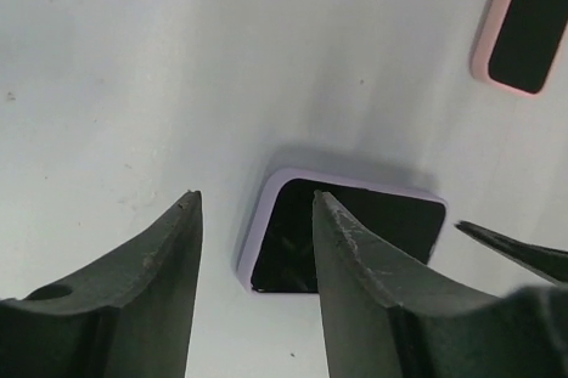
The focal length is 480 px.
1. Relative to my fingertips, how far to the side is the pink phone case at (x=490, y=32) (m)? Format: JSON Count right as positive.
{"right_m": 0.151}
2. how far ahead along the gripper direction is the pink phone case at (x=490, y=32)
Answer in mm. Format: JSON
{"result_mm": 171}
